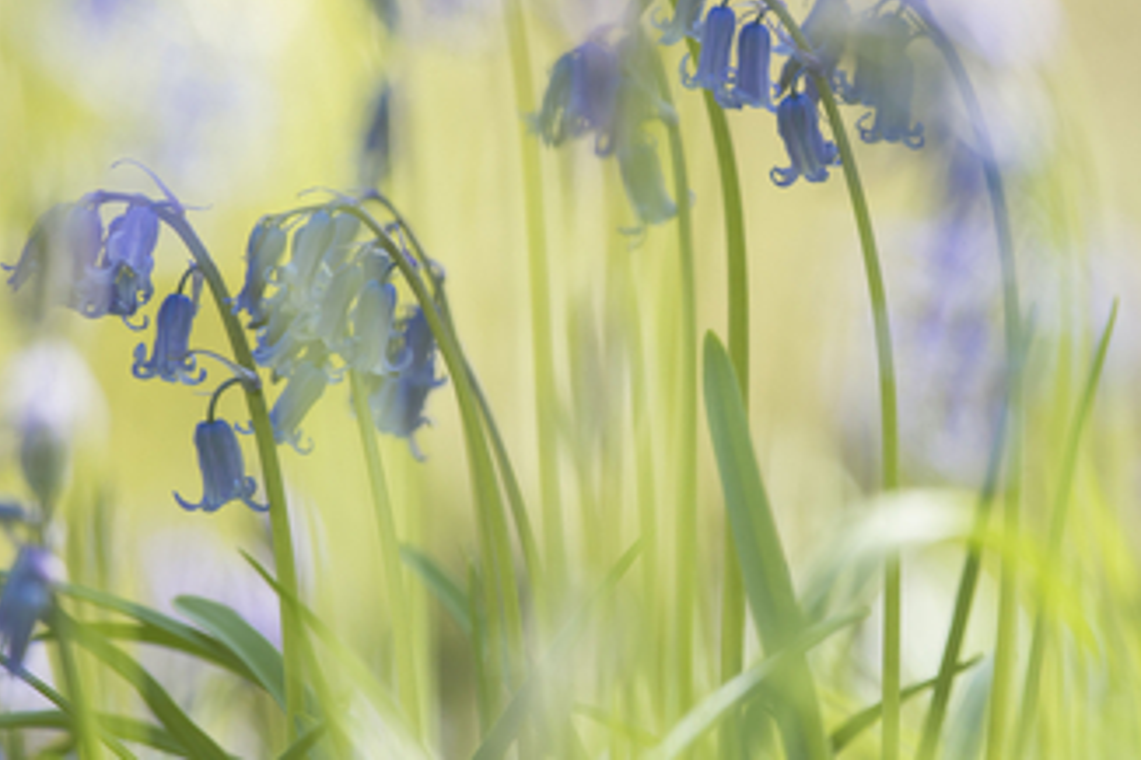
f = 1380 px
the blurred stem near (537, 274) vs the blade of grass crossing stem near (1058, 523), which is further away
The blurred stem.
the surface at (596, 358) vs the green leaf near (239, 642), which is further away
The surface at (596, 358).
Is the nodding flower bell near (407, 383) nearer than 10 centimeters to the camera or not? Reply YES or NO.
NO.
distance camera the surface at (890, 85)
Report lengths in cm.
22.5 centimeters.
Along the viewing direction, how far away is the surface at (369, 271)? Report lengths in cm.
21.9 centimeters.
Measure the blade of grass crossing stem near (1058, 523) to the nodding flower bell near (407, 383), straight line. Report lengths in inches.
4.4 inches.
